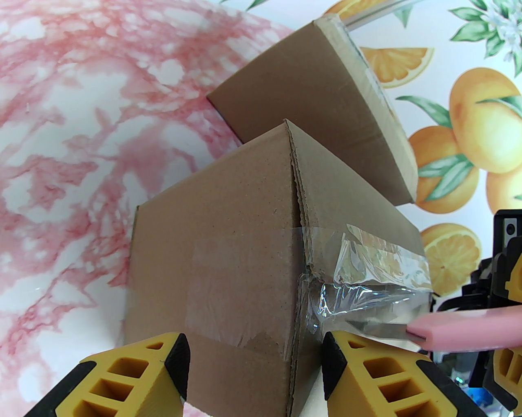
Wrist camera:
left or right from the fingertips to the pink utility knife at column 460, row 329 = Right
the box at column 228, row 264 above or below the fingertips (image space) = Above
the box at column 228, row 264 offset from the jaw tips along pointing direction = 3.3 cm
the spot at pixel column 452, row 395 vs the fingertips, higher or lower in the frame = Lower
